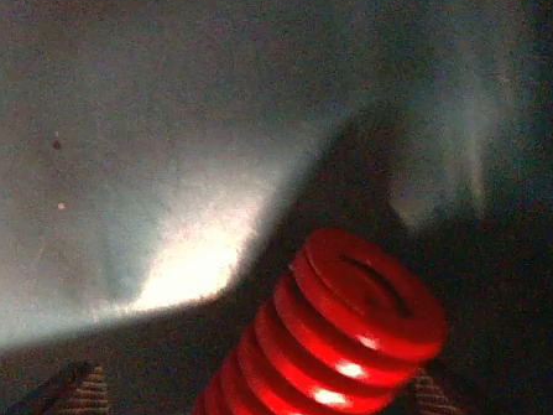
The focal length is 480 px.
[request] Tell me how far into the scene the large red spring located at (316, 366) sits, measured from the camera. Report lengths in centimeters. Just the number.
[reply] 8
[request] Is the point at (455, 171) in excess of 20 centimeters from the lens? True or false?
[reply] False.
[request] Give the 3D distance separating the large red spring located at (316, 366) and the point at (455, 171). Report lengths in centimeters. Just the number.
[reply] 5
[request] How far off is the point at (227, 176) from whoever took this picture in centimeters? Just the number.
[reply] 9
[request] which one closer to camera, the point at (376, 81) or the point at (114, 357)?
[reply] point at (376, 81)
